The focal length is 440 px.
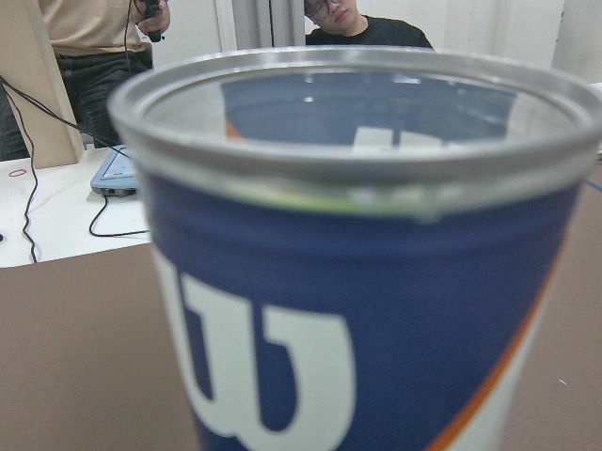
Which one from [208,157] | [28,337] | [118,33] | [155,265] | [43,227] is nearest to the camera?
[208,157]

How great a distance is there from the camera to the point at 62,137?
980mm

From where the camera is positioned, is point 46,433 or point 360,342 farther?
point 46,433

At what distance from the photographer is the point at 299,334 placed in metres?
0.134

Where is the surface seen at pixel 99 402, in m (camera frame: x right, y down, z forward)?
(-0.146, 0.127, 0.315)

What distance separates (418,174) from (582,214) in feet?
1.524

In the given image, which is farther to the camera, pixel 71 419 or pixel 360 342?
pixel 71 419

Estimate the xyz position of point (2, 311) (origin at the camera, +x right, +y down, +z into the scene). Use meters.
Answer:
(-0.279, 0.079, 0.406)

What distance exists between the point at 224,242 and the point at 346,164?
44 millimetres

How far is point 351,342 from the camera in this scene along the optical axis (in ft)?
0.440

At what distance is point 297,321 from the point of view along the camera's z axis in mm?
133

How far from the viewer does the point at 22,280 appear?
0.446 m

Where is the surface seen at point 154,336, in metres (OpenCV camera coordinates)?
(-0.124, 0.093, 0.369)

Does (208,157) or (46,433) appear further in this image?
(46,433)

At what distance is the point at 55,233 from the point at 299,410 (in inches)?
28.57

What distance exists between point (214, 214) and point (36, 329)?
0.340 m

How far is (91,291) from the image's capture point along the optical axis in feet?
1.396

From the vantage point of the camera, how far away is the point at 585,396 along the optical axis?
0.298 metres

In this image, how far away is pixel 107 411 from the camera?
0.308 metres

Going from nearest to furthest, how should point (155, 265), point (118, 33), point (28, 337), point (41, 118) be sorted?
point (28, 337) < point (155, 265) < point (41, 118) < point (118, 33)

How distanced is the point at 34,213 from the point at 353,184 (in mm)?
855

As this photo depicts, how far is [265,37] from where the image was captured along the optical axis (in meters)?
0.396

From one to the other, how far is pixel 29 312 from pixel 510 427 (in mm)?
408
